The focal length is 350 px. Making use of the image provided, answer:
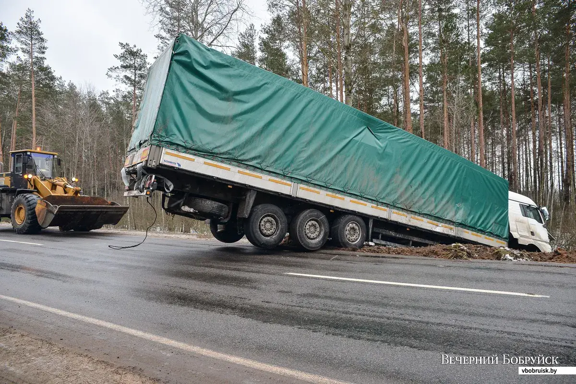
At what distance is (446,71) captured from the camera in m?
22.9

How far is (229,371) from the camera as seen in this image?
2.47 metres

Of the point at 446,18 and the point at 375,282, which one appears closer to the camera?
the point at 375,282

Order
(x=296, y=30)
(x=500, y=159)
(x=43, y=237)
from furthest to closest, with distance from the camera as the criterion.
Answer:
(x=500, y=159), (x=296, y=30), (x=43, y=237)

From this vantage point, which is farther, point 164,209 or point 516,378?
point 164,209

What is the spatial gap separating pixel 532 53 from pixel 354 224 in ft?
79.4

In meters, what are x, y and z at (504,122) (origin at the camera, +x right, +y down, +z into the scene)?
(20.31, -6.52, 32.47)

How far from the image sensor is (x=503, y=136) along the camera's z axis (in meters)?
32.7

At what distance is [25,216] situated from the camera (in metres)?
12.0

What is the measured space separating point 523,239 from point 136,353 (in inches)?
525

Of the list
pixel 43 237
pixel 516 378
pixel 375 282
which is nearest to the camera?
pixel 516 378

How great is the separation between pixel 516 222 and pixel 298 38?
495 inches

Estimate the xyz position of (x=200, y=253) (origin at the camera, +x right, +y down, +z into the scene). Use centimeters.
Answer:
(-202, 143, 801)

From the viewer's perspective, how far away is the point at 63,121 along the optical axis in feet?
116

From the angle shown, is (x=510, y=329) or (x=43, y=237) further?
(x=43, y=237)

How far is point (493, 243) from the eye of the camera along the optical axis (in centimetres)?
1146

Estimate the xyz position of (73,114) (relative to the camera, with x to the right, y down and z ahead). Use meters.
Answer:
(-22.16, -8.00, 35.66)

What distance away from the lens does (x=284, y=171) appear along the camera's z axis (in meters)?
7.63

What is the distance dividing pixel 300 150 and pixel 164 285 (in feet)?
14.0

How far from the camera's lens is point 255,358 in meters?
2.65

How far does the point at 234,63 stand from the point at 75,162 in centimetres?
3500

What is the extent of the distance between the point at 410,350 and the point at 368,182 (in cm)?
640

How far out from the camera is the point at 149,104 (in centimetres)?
738
